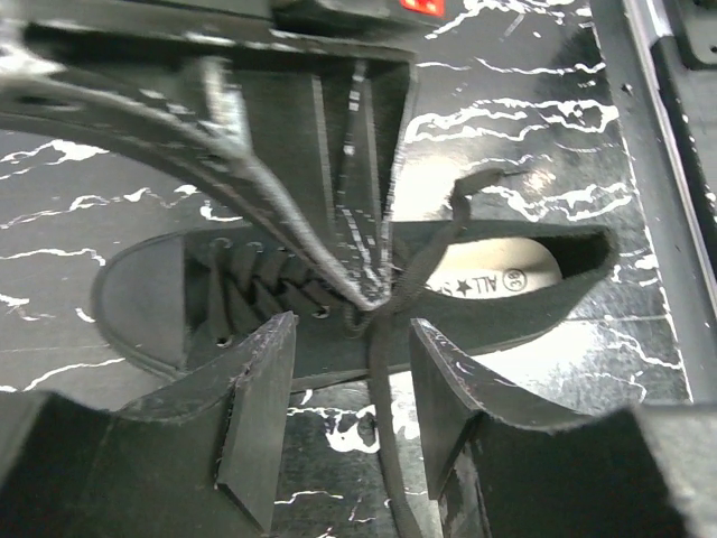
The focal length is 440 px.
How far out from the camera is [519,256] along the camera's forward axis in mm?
237

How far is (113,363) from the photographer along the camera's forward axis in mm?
242

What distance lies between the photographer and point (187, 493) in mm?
61

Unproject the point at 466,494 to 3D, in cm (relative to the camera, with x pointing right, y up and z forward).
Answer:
(2.0, -4.2, 8.2)

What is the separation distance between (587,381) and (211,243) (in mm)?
215

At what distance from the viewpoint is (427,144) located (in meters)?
0.282

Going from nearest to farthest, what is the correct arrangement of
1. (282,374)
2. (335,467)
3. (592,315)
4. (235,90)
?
(235,90), (282,374), (335,467), (592,315)

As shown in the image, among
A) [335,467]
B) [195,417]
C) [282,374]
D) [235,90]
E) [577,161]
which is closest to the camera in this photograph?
[195,417]

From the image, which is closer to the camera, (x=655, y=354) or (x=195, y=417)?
(x=195, y=417)

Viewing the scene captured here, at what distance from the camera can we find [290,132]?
10.7cm

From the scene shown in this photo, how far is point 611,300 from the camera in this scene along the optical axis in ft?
0.836

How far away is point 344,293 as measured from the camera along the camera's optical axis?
5.63 inches

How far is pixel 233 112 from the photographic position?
8.4 cm

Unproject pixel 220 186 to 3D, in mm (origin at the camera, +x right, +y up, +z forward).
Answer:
(-36, 22, 111)

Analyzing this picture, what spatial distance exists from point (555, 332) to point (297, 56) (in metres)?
0.216

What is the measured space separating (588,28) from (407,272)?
0.860ft

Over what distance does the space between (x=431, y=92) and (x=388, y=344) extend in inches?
7.09

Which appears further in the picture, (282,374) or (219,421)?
(282,374)

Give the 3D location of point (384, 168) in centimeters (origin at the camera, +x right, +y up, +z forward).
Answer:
(0.8, 3.2, 13.5)

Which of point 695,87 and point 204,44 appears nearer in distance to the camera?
point 204,44

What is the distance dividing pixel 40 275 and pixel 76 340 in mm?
47

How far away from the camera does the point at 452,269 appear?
237 mm
